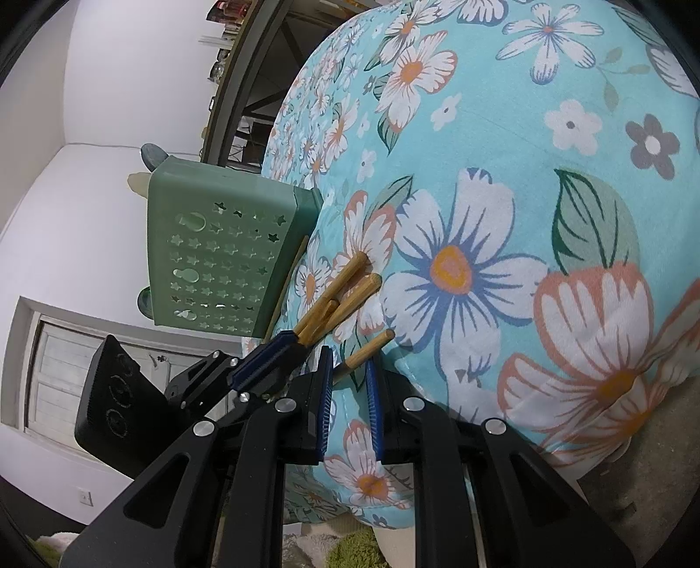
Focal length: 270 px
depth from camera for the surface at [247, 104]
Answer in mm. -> 1455
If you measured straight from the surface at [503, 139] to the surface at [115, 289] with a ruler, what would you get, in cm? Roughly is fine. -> 186
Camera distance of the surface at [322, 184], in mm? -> 218
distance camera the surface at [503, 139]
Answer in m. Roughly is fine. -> 0.06
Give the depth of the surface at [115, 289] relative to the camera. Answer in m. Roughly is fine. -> 1.20
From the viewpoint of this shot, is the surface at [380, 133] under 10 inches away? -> Yes.
